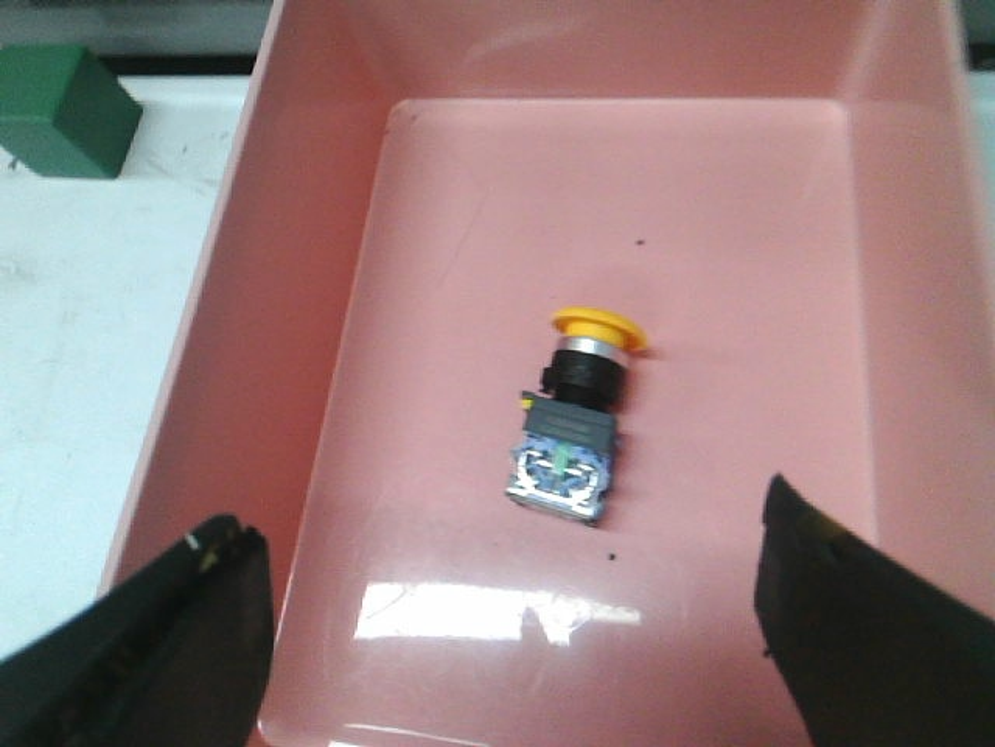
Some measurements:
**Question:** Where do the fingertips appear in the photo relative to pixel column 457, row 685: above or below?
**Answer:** above

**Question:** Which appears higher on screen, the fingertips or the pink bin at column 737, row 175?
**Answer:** the pink bin at column 737, row 175

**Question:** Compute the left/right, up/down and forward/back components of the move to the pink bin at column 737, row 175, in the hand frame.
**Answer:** 0.104 m right, 0.026 m up, 0.251 m forward

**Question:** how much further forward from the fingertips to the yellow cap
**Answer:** about 0.178 m

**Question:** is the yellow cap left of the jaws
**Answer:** no

